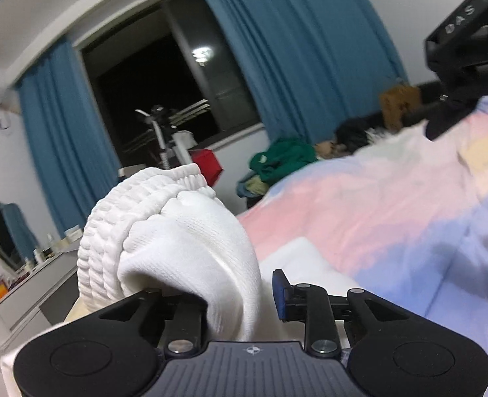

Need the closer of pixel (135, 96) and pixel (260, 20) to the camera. Pixel (260, 20)
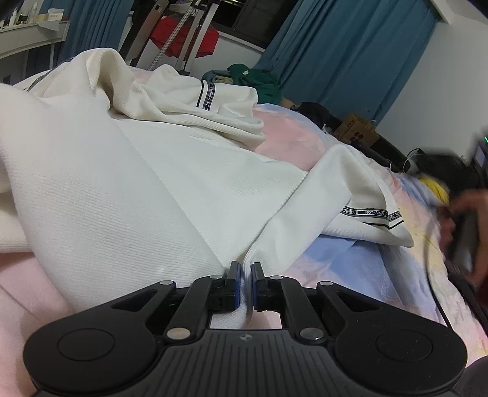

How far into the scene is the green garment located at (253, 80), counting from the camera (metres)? 1.28 meters
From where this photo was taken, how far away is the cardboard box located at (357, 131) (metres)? 1.70 meters
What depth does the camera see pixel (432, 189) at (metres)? 1.07 meters
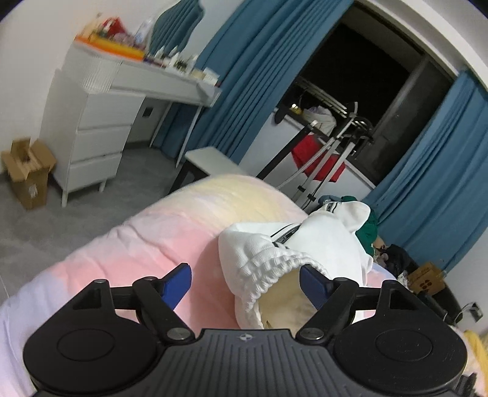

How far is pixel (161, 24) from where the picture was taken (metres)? 1.23 meters
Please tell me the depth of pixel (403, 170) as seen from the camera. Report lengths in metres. 1.54 meters
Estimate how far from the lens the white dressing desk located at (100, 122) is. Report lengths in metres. 0.88 meters
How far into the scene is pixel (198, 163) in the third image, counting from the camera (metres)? 1.29 meters
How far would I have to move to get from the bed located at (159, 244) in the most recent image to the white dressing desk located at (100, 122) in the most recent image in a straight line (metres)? 0.92 meters
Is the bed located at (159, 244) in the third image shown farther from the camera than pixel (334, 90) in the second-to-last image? Nope
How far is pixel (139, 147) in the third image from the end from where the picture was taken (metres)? 2.07 meters
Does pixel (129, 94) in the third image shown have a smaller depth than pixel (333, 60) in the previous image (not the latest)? Yep
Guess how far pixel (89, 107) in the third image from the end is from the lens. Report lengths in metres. 1.66 meters
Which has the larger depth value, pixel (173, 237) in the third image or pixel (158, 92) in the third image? Pixel (158, 92) in the third image
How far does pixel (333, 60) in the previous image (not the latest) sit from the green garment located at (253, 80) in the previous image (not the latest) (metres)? 0.82 meters
